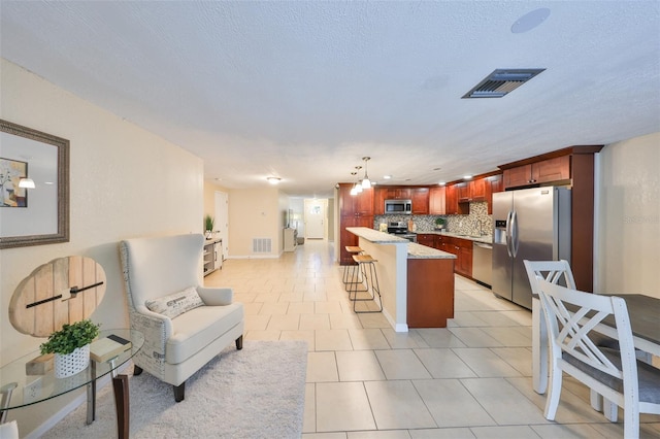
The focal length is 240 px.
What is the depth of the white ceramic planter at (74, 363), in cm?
130.3
